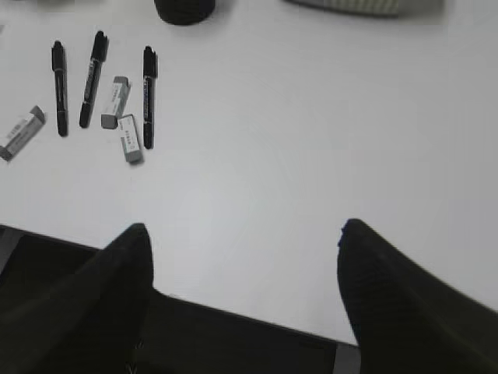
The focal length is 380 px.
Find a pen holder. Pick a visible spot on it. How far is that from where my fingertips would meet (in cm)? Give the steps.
Where the fingertips would meet: pixel (246, 253), depth ≈ 12.1 cm
Pen holder: pixel (177, 12), depth ≈ 45.8 cm
Ahead = object depth − fingertip depth = 45.8 − 12.1 = 33.7 cm
Right of the fingertips ≈ -8.6 cm
Down from the fingertips ≈ -21.7 cm
Distance = √(ahead² + right² + down²) = √(33.7² + (-8.6)² + (-21.7)²) = 41.0 cm
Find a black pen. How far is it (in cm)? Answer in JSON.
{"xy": [97, 58], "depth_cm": 44.1}
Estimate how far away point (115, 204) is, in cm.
35.9
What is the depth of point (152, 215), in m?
0.35
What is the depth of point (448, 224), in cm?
33.2
